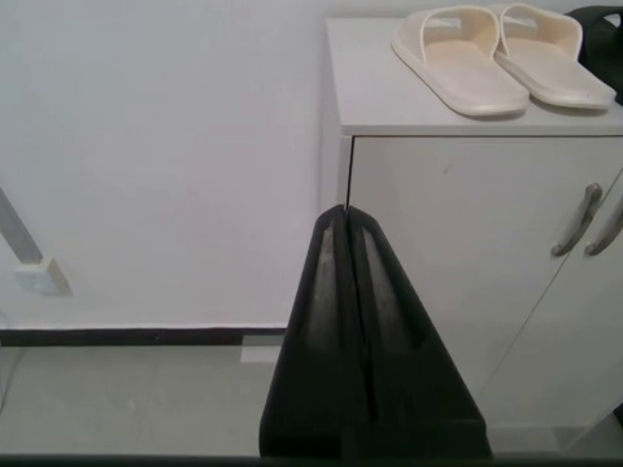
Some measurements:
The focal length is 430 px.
Which is closer to where the photo was taken from, the point at (621, 302) or the point at (560, 427)? -> The point at (621, 302).
Camera distance of the point at (570, 384)? A rough figure will do. -> Approximately 24 in.
Depth to the point at (74, 444), please. A rough figure will do. -> Approximately 32 in.
Find the distance between the point at (560, 427) and the point at (336, 71). A rough figure will do. -> Approximately 29 in.
depth from camera for the point at (336, 71)
A rough figure will do. -> Approximately 15 in.
Compute the depth of the point at (75, 92) in camera coordinates. A rough figure will do. -> Approximately 22 in.
What depth does the camera see the point at (478, 43) at? A rough figure will do. -> Approximately 15 in.
